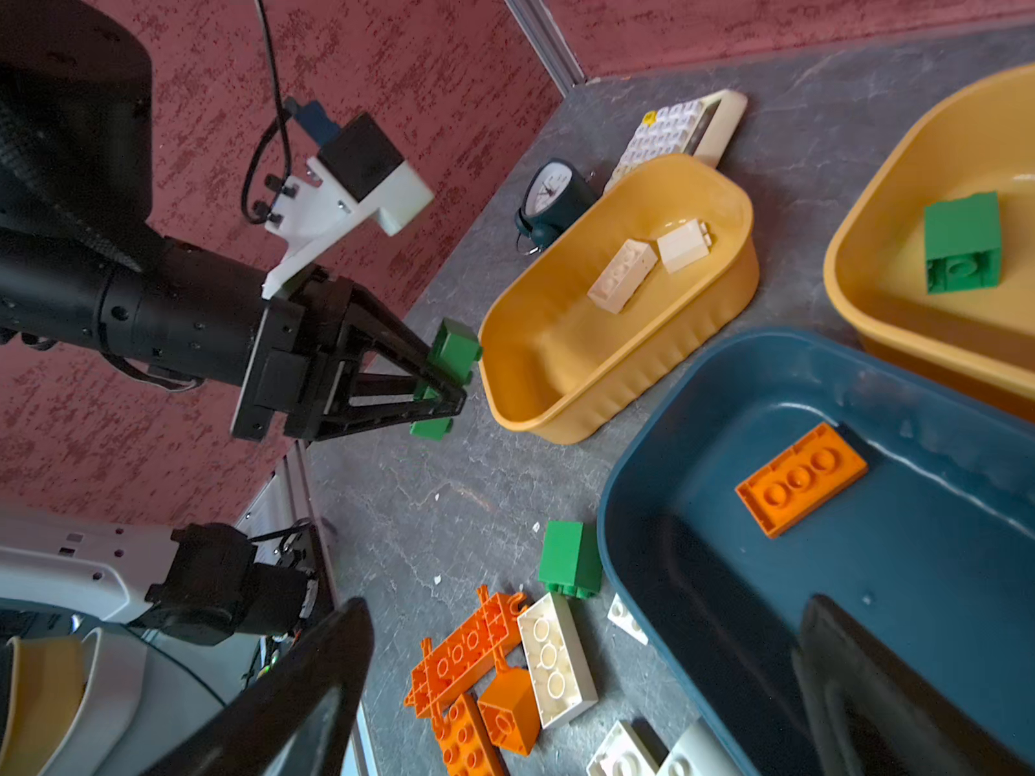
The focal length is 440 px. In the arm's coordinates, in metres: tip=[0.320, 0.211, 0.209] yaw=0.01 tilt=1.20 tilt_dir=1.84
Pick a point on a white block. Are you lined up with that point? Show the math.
White block: pixel (566, 693)
Spot straight below the gripper: (781, 694)
Offset right in the picture ≈ -0.122 m
Offset up in the picture ≈ 0.003 m
Picture right, in the arm's axes = (cos(yaw), sin(yaw)) = (cos(0.01), sin(0.01)) = (1.000, 0.010)
Picture up, in the arm's axes = (-sin(yaw), cos(yaw)) = (-0.010, 1.000)
Move = offset right × picture right + offset up × picture up = -0.122 × (1.000, 0.010) + 0.003 × (-0.010, 1.000) = (-0.122, 0.002) m
Goal = tip + move = (0.320, 0.211) + (-0.122, 0.002) = (0.198, 0.213) m
Length of the move = √((-0.122)² + 0.002²) = 0.122 m
Lined up (within 0.02 m)? 0.122 ≥ 0.02, so no
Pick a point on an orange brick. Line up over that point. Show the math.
Orange brick: pixel (820, 464)
Spot straight below the gripper: (781, 694)
Offset right in the picture ≈ 0.051 m
Offset up in the picture ≈ 0.100 m
Picture right, in the arm's axes = (cos(yaw), sin(yaw)) = (cos(0.01), sin(0.01)) = (1.000, 0.010)
Picture up, in the arm's axes = (-sin(yaw), cos(yaw)) = (-0.010, 1.000)
Move = offset right × picture right + offset up × picture up = 0.051 × (1.000, 0.010) + 0.100 × (-0.010, 1.000) = (0.050, 0.101) m
Goal = tip + move = (0.320, 0.211) + (0.050, 0.101) = (0.370, 0.312) m
Length of the move = √(0.050² + 0.101²) = 0.113 m
Lined up to begin with (within 0.02 m)? 0.113 ≥ 0.02, so no
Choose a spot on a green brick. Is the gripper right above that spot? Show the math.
Green brick: pixel (962, 222)
Spot straight below the gripper: (781, 694)
Offset right in the picture ≈ 0.158 m
Offset up in the picture ≈ 0.195 m
Picture right, in the arm's axes = (cos(yaw), sin(yaw)) = (cos(0.01), sin(0.01)) = (1.000, 0.010)
Picture up, in the arm's axes = (-sin(yaw), cos(yaw)) = (-0.010, 1.000)
Move = offset right × picture right + offset up × picture up = 0.158 × (1.000, 0.010) + 0.195 × (-0.010, 1.000) = (0.156, 0.197) m
Goal = tip + move = (0.320, 0.211) + (0.156, 0.197) = (0.476, 0.408) m
Length of the move = √(0.156² + 0.197²) = 0.251 m
Lined up (within 0.02 m)? 0.251 ≥ 0.02, so no
